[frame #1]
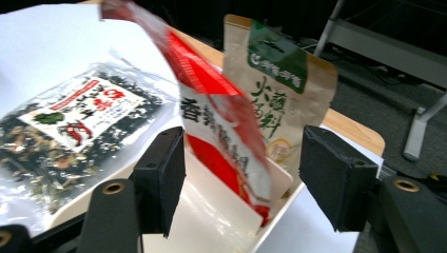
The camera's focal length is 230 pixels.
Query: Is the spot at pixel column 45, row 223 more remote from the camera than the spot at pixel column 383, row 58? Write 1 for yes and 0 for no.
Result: 0
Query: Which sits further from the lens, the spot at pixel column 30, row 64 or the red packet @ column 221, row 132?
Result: spot at pixel column 30, row 64
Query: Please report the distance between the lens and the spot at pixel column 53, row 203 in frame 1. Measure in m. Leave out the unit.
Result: 0.236
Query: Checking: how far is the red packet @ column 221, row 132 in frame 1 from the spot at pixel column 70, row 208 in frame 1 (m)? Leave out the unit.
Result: 0.149
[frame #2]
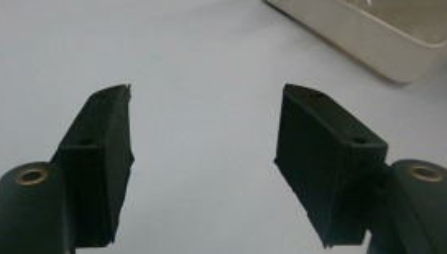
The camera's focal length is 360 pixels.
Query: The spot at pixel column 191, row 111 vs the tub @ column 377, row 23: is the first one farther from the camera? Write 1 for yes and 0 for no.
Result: 0
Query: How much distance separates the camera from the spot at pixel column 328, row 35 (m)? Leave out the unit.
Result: 0.418
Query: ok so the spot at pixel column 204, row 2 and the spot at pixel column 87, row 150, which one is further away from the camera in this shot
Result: spot at pixel column 204, row 2
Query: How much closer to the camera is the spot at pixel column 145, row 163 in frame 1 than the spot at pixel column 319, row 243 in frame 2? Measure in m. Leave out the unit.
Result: 0.167
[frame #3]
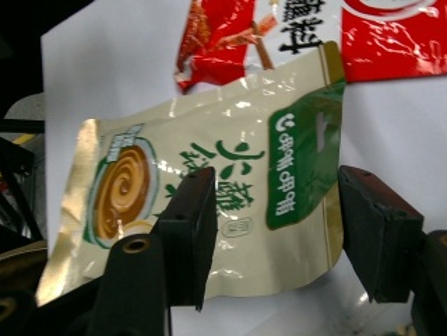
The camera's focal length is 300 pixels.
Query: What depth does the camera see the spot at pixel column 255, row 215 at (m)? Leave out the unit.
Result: 0.147
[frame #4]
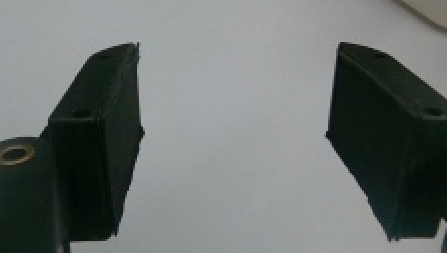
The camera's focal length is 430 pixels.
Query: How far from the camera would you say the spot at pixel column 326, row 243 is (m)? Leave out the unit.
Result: 0.221
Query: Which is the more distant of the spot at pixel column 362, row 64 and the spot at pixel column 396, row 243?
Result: spot at pixel column 396, row 243
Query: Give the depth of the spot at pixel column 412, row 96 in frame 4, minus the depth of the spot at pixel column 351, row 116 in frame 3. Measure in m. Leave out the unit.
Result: -0.073
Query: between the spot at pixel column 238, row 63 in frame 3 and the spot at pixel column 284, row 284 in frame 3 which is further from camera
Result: spot at pixel column 238, row 63 in frame 3
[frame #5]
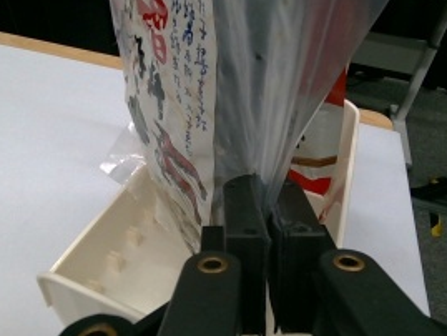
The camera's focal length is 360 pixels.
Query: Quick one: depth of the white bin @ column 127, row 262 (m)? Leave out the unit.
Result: 0.259
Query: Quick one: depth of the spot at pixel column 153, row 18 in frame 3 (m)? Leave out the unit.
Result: 0.271
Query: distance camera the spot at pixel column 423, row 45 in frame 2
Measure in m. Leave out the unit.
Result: 0.352
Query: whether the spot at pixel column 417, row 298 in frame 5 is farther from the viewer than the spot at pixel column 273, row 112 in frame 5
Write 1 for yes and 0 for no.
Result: 1
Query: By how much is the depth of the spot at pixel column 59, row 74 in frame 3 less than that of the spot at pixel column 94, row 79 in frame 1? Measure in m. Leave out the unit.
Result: 0.068
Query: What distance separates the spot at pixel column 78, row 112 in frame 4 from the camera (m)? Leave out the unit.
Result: 0.079
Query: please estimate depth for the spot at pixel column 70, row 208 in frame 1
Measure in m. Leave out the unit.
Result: 0.199
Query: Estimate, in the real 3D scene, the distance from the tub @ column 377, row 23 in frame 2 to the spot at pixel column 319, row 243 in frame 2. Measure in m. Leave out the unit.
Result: 0.236
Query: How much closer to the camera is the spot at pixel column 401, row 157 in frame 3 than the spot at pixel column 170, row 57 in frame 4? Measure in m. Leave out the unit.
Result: 0.145
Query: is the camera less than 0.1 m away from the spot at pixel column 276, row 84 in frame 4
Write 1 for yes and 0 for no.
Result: 0
